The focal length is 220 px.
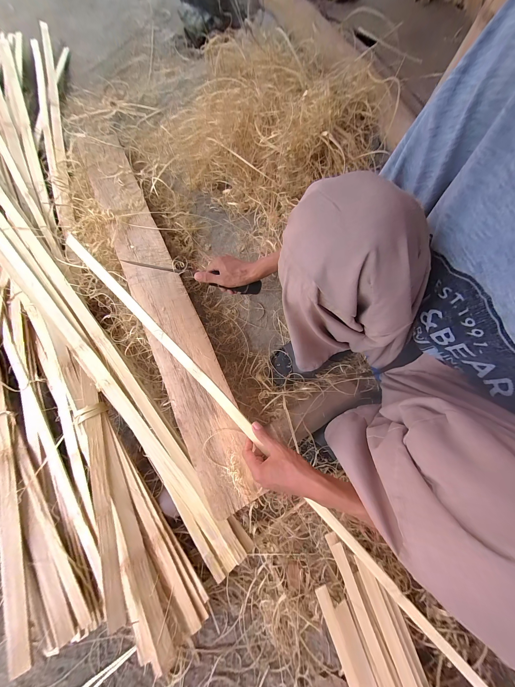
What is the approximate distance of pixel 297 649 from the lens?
0.447 meters

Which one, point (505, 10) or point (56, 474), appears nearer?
point (505, 10)

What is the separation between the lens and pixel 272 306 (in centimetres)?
64.2

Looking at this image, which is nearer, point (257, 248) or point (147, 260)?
point (147, 260)

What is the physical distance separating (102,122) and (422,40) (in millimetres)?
1058

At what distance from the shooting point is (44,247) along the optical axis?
0.571m

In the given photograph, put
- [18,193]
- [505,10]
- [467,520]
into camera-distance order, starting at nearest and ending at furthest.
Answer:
[467,520], [505,10], [18,193]

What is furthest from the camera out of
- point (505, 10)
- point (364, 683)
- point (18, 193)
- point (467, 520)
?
point (18, 193)

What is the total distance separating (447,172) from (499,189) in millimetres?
58

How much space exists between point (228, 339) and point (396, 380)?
400 mm

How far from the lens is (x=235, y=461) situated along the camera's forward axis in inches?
17.27

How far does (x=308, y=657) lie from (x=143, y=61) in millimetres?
1920

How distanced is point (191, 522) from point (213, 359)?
33.1 cm

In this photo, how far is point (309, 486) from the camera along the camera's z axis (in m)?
0.326

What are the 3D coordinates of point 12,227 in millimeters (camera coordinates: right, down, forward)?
(-632, -298, 574)

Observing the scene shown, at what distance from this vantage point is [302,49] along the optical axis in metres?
0.618

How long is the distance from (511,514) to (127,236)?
767 millimetres

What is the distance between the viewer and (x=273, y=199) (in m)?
0.637

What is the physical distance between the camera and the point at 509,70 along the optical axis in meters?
0.149

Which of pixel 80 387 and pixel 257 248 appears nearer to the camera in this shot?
pixel 80 387

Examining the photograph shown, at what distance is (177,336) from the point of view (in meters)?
0.514

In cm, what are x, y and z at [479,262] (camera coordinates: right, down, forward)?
(19.7, -7.2, 19.8)

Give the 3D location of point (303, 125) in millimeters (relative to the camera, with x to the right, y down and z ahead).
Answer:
(113, -529, 542)
